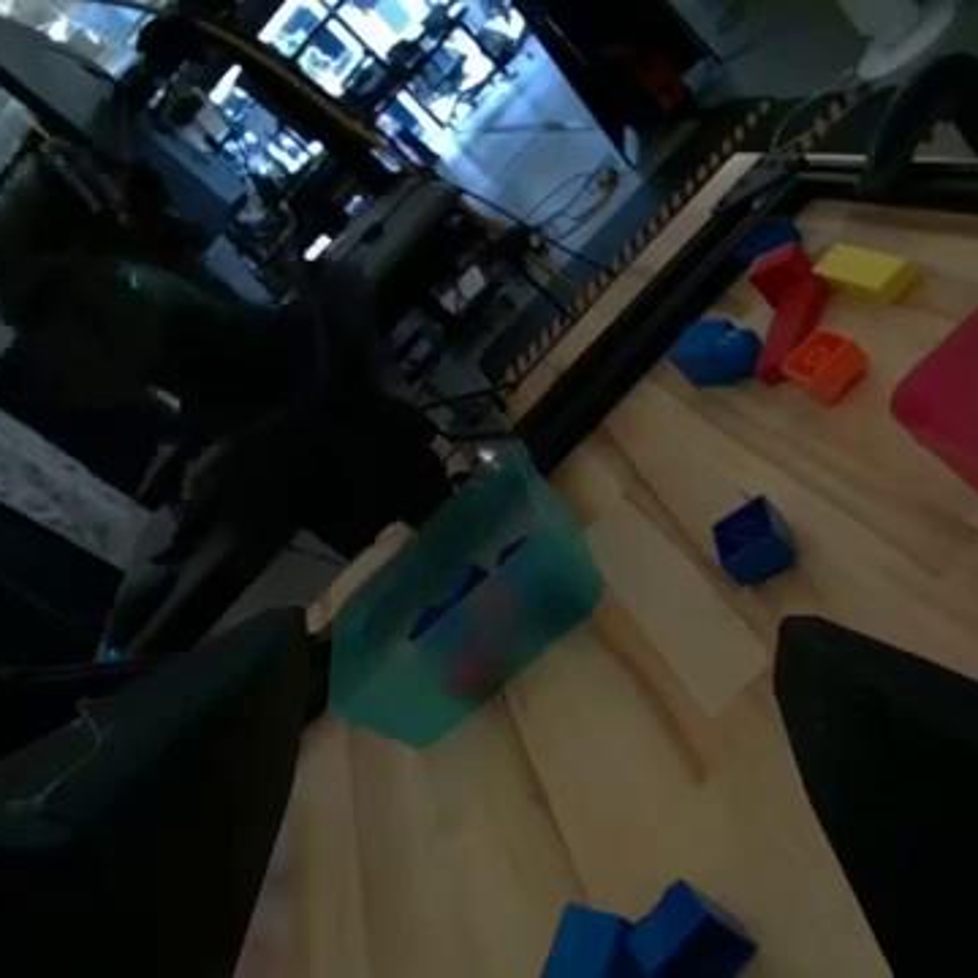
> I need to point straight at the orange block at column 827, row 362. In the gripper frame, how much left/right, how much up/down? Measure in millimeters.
The sideways and vertical offset from the gripper's axis to the orange block at column 827, row 362 is 181 millimeters right and 44 millimeters down.
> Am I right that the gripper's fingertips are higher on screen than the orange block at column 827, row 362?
No.
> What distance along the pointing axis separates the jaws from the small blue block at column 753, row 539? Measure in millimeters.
Roughly 297 millimeters ahead of the tips.
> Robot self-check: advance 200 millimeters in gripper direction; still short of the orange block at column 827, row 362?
yes
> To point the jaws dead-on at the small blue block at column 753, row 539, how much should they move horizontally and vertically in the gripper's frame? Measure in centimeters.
Move the gripper 12.7 centimeters right and 11.5 centimeters down.
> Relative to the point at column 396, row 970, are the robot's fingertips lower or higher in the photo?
The robot's fingertips are higher in the photo.
